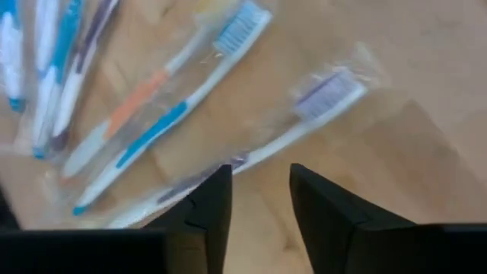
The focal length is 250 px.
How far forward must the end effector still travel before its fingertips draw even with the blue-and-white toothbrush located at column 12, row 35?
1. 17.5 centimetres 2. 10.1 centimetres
2

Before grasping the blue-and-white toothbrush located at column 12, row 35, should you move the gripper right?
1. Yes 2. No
2

